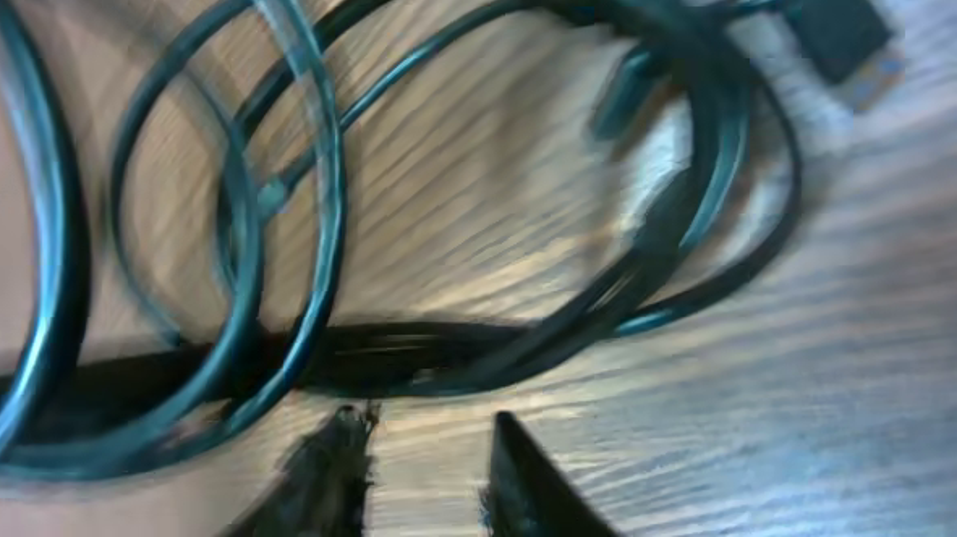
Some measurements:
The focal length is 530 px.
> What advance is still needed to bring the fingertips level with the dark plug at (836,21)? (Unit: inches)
Approx. 2.5 in.
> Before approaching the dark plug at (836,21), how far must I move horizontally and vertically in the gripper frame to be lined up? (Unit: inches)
It's 3.8 in right and 2.7 in up.
